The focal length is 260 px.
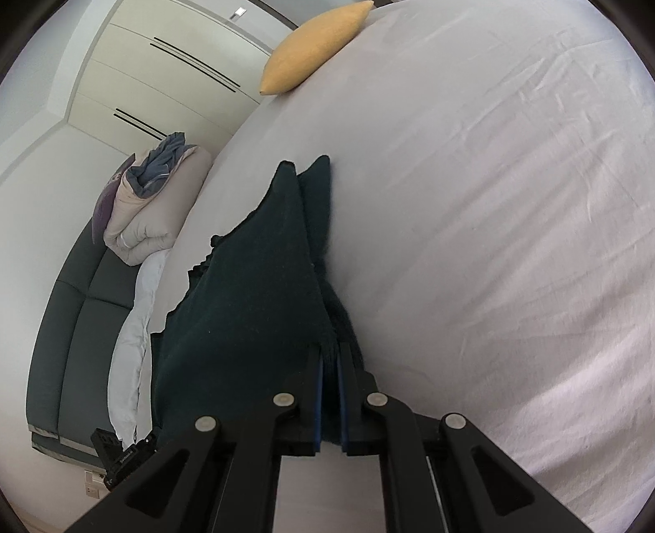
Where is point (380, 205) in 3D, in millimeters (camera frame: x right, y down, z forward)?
(33, -38, 157)

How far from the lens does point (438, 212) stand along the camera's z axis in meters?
0.122

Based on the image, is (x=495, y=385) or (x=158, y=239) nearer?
(x=495, y=385)

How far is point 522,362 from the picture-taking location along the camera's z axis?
0.224ft

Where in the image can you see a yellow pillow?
(314,48)

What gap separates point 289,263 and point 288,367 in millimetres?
73

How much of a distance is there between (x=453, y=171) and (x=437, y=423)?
12.3cm

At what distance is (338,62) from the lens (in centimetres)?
43.1

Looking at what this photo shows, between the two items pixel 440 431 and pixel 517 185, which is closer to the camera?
pixel 440 431

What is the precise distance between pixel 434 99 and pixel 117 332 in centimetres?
165.3

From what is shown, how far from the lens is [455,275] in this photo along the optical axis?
10.3cm

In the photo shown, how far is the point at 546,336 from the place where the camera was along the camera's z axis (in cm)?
6.5

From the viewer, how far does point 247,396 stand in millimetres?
162

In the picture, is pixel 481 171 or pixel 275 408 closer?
pixel 275 408

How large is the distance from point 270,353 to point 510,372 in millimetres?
142

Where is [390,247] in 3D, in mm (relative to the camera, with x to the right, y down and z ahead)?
(34, -11, 138)

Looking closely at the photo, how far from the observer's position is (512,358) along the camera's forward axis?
7.2cm

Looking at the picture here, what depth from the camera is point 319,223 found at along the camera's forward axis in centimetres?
19.4
